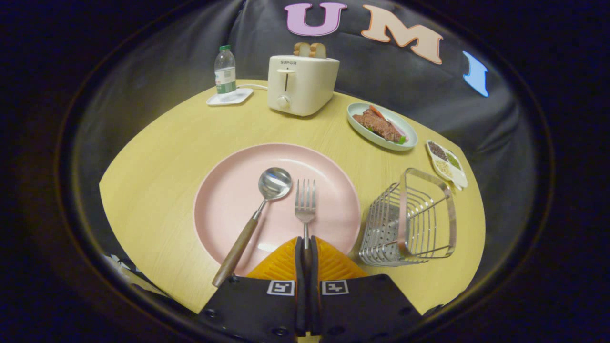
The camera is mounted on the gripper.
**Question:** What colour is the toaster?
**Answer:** The toaster is cream white.

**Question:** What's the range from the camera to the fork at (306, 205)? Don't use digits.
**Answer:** Eight inches

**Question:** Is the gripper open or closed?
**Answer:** The gripper is closed.

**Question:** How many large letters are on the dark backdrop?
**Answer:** Three letters.

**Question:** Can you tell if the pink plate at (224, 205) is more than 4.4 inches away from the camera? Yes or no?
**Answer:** Yes

